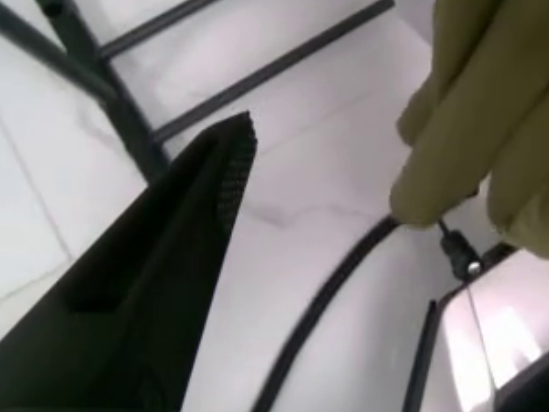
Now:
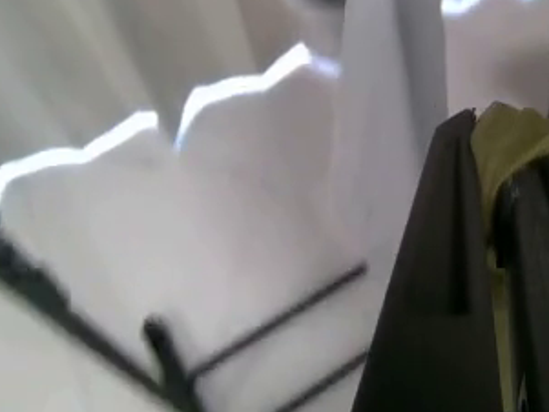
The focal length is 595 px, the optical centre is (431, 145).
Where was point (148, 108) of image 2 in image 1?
out of view
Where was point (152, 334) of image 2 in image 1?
[46, 5]
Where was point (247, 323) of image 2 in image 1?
out of view
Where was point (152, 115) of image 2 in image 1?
out of view
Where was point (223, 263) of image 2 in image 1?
out of view
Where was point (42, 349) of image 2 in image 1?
out of view
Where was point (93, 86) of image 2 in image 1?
out of view
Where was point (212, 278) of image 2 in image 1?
out of view
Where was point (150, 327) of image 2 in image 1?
out of view
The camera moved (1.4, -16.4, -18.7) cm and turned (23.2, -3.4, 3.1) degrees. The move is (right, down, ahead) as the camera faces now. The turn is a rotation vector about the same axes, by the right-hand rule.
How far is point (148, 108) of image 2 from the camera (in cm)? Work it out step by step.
Same point in image 1: out of view, so can't triangulate
Depth ≈ 128.6 cm
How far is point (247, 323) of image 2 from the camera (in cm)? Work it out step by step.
Same point in image 1: out of view, so can't triangulate
Depth ≈ 106.3 cm
